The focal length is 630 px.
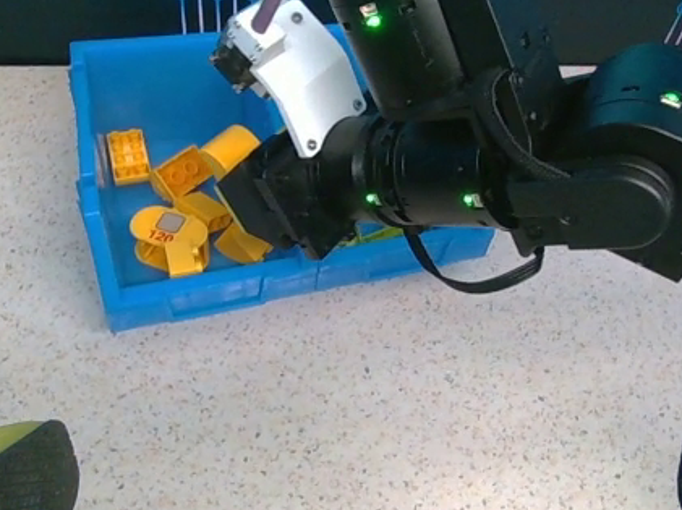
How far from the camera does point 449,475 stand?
1.445 ft

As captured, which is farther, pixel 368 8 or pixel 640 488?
pixel 640 488

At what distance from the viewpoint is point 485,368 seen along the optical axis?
0.498 meters

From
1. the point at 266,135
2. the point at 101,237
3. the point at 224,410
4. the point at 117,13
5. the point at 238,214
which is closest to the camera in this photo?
the point at 238,214

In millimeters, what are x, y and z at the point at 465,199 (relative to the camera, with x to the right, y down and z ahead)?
(53, -23, 264)

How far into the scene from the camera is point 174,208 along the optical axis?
55.4 centimetres

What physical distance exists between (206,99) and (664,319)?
0.465 meters

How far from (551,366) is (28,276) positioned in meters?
0.424

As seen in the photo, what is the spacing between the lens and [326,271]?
48.4cm

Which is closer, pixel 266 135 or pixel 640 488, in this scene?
pixel 640 488

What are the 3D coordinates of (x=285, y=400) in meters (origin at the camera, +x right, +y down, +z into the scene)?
(-0.039, 0.105, 0.464)

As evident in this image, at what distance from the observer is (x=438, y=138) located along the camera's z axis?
269mm

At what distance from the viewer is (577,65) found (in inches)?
31.84

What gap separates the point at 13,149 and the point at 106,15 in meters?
0.178

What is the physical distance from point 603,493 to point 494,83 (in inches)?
13.41

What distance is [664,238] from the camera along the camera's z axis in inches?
8.89

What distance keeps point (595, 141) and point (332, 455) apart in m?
0.303

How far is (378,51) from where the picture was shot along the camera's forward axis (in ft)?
0.785

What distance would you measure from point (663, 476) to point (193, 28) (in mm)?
620

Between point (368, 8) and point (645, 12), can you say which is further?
point (645, 12)

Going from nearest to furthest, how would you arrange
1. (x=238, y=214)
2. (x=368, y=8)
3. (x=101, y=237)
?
(x=368, y=8), (x=238, y=214), (x=101, y=237)

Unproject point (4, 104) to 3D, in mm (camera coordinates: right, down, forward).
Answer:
(-340, -152, 641)

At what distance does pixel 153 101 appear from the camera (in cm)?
58.4
